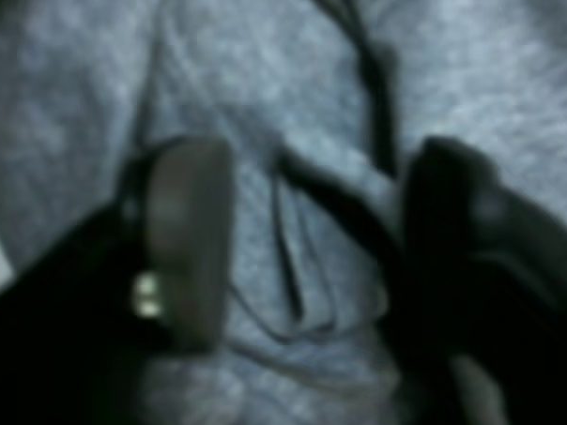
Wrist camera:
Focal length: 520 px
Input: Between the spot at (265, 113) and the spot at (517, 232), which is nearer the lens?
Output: the spot at (517, 232)
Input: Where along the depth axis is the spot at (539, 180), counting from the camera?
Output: roughly 111 millimeters
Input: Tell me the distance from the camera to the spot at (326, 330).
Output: roughly 118 millimeters
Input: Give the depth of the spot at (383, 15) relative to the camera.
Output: roughly 110 millimeters
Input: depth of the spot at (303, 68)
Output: roughly 116 millimeters
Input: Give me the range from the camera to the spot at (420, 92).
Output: roughly 110 millimeters
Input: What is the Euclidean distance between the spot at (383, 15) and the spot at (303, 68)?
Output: roughly 21 millimeters
